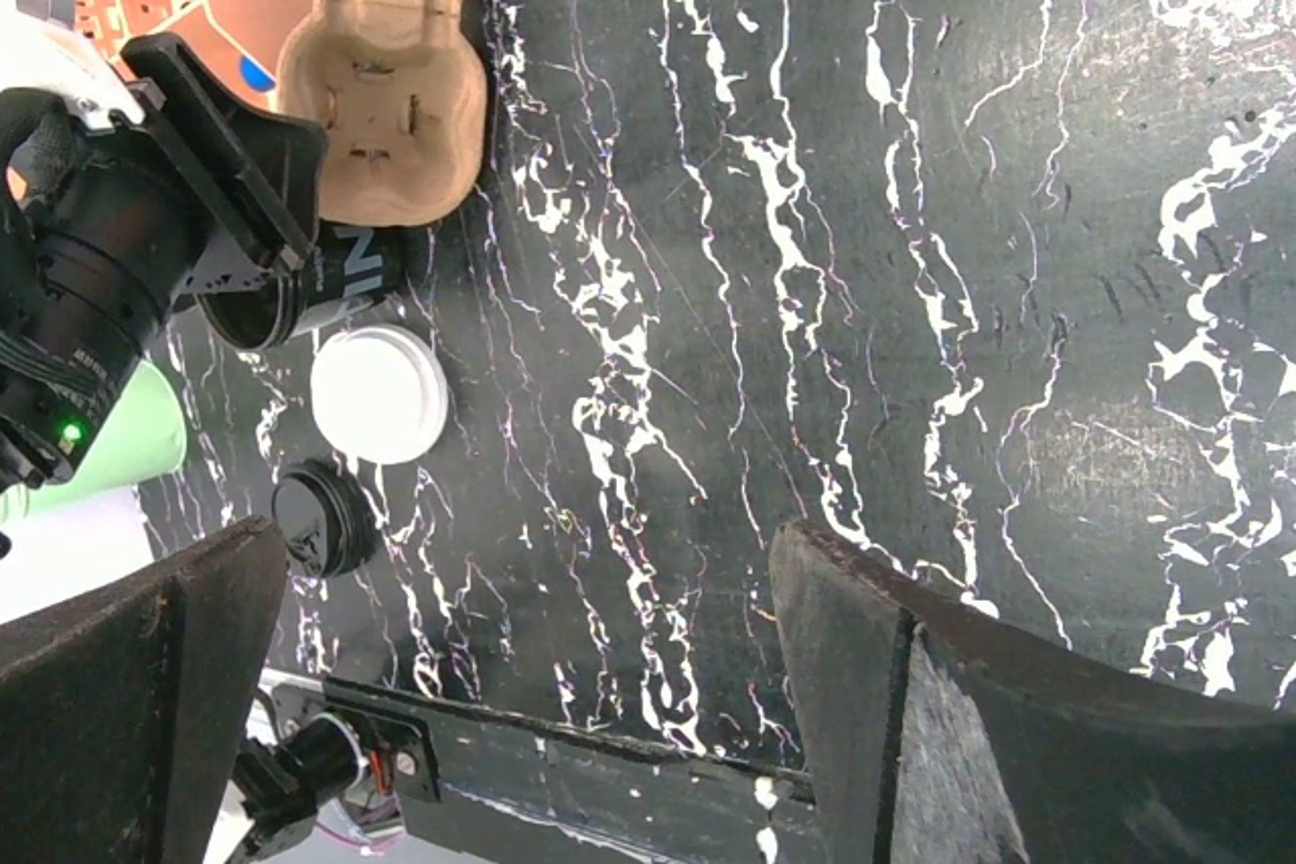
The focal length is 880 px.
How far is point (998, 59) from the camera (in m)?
0.332
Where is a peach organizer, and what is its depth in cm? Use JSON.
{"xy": [335, 15], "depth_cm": 43.1}
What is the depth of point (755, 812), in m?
0.501
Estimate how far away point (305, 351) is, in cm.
63.6
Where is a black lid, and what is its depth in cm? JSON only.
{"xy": [323, 514], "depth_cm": 63.6}
